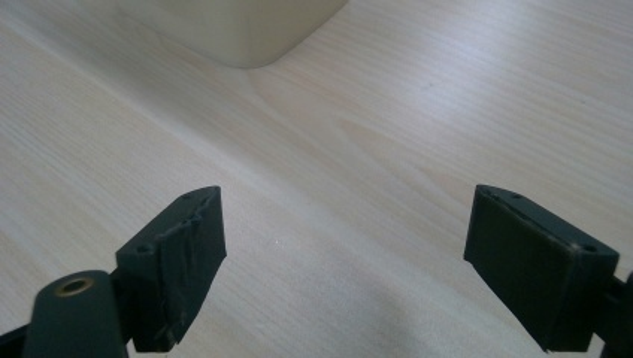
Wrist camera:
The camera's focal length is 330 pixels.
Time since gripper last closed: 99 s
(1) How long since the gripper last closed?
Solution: 99 seconds
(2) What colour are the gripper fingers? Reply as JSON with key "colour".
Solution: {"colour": "black"}
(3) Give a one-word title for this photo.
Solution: Tabletop
(4) Can you tell if the bin at [253, 29] is more than 30 centimeters away from the camera?
Solution: No.
(5) Which lies at a shorter distance from the camera: pixel [287, 291] or pixel [315, 114]?
Solution: Pixel [287, 291].
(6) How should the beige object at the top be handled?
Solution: Move the camera to see all of it before trying to grip it.
